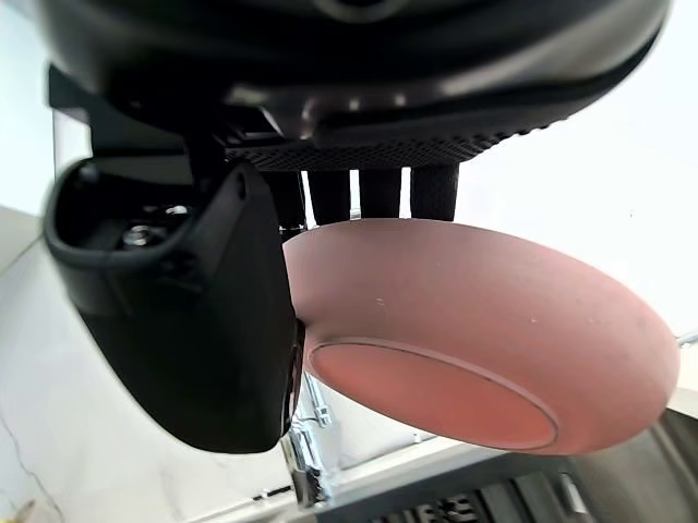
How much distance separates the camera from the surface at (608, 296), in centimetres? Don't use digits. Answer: eight centimetres
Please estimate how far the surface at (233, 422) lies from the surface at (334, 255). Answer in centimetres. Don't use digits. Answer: five centimetres
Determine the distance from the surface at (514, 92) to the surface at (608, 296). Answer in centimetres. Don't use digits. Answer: six centimetres
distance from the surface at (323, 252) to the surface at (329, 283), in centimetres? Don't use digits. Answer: one centimetre
